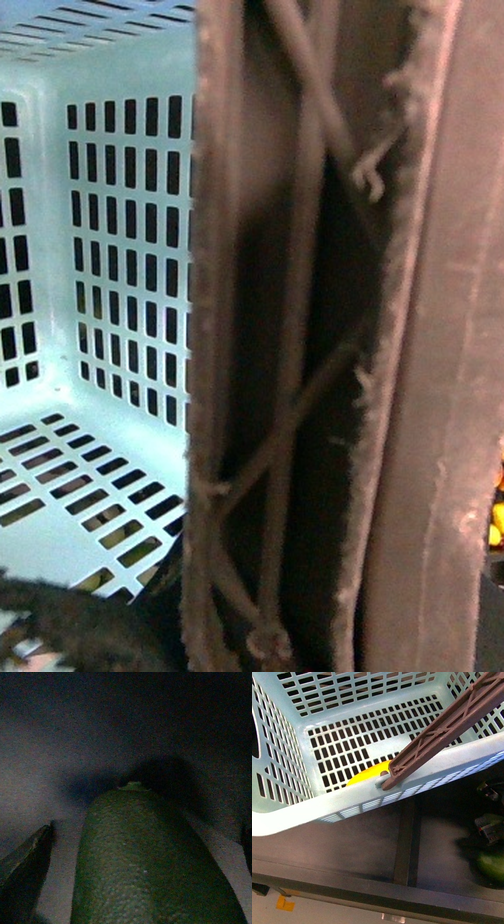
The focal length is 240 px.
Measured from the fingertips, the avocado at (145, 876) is 43 millimeters away.
